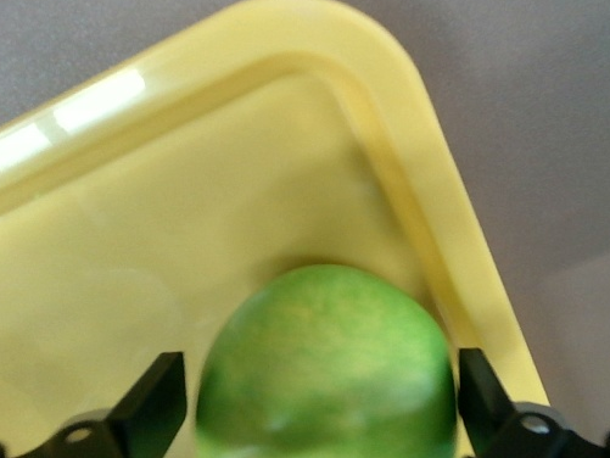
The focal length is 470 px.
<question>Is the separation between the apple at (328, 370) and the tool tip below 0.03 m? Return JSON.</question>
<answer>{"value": false}</answer>
